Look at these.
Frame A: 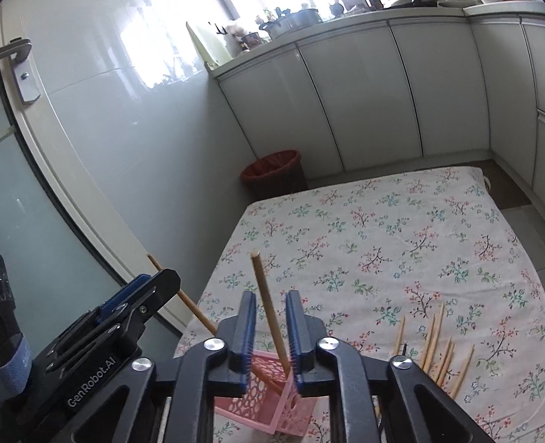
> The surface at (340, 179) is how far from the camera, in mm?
~1128 millimeters
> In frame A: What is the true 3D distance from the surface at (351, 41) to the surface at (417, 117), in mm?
~426 millimeters
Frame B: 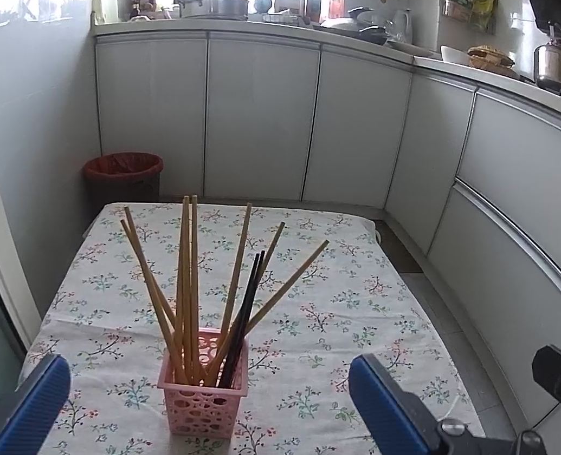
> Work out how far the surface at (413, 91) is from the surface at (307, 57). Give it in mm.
~459 millimeters
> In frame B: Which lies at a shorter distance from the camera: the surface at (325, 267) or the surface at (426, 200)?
the surface at (325, 267)
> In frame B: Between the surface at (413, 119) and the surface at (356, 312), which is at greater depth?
the surface at (413, 119)
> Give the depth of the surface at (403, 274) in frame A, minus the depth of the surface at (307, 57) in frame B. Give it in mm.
-780 millimeters
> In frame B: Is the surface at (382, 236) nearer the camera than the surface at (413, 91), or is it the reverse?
the surface at (413, 91)
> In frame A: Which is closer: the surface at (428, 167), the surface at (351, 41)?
the surface at (351, 41)
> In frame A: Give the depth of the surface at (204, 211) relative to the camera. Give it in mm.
~764 millimeters
